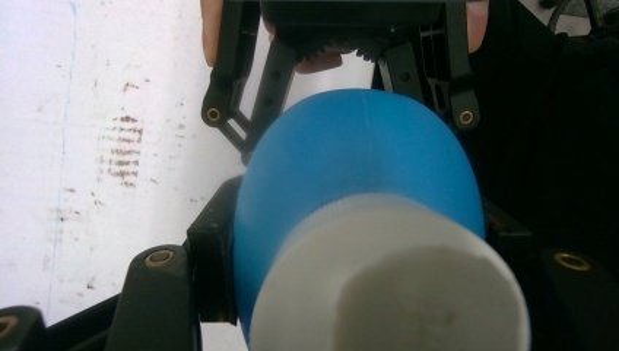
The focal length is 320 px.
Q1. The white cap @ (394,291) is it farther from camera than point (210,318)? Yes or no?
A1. No.

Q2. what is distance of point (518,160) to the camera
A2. 38.9cm.

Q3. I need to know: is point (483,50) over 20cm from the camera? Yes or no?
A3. Yes.

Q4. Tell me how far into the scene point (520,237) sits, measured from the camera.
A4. 8.6cm.

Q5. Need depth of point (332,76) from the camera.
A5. 32.9cm.

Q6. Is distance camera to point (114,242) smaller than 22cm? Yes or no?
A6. No.

